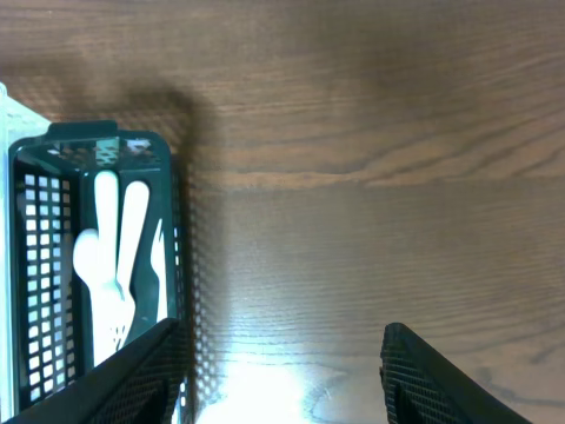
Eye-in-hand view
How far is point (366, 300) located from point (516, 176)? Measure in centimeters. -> Looks like 19.1 cm.
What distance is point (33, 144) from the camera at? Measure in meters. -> Estimated at 0.291 m.
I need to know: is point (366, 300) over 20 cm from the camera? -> Yes
